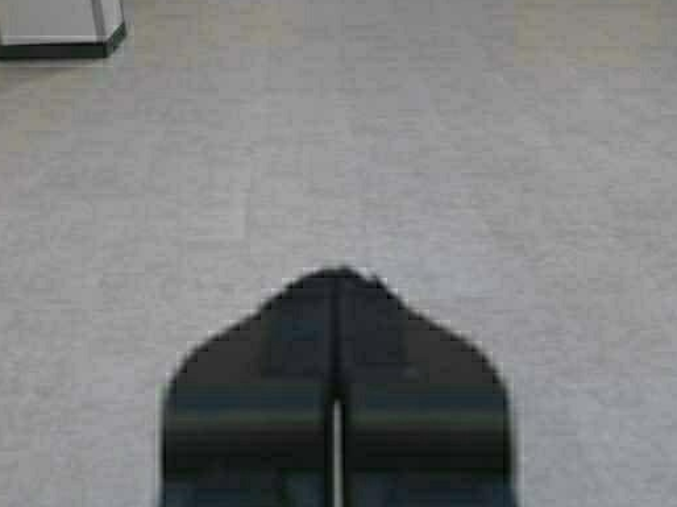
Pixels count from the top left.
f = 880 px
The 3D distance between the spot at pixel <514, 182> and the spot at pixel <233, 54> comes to 194 cm.
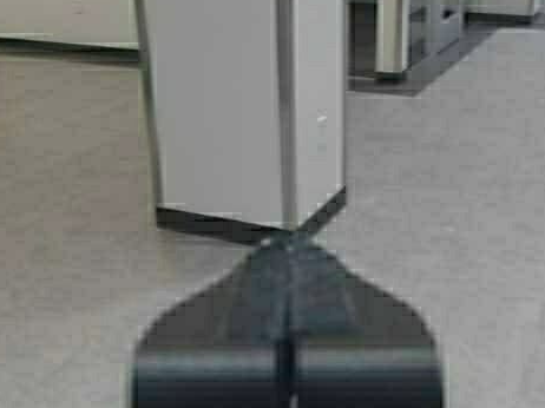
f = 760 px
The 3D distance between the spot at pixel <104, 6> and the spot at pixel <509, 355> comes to 467 cm.
